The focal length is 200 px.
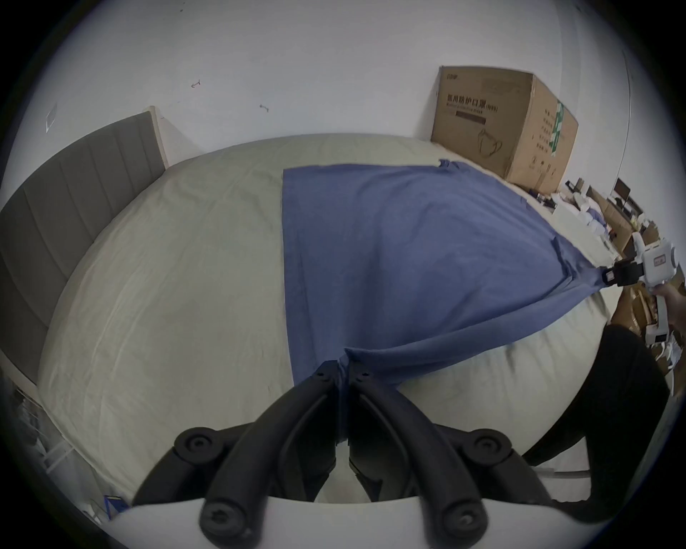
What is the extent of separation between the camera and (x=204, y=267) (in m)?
0.214

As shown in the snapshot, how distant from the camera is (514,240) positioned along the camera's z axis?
10.55 inches

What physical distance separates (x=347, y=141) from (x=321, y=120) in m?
0.302

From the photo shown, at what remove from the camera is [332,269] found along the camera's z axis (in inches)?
8.43

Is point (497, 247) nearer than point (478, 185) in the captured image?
Yes

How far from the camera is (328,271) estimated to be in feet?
0.695

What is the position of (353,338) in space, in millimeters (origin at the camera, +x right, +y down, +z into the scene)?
(8, 53, 165)

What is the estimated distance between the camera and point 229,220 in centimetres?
28.0

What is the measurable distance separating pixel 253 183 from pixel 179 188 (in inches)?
10.98

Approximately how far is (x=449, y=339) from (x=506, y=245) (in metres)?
0.218

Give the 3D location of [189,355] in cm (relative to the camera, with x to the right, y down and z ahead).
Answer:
(-14.1, 7.4, 14.2)

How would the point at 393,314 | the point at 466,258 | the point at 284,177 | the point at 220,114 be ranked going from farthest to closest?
the point at 220,114, the point at 284,177, the point at 466,258, the point at 393,314

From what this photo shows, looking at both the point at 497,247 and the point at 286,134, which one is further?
the point at 286,134

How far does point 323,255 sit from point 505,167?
83.3 centimetres

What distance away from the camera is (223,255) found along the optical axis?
0.748ft

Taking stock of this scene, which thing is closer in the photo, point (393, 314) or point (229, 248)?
point (393, 314)

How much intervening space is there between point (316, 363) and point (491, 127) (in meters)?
1.008

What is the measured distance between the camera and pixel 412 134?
937mm

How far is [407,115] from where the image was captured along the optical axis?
848 mm

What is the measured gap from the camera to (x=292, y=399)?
6.9 cm

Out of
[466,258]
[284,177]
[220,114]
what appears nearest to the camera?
[466,258]

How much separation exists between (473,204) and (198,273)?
0.463m

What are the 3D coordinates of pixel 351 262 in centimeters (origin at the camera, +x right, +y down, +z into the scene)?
(0.9, -1.4, 22.0)
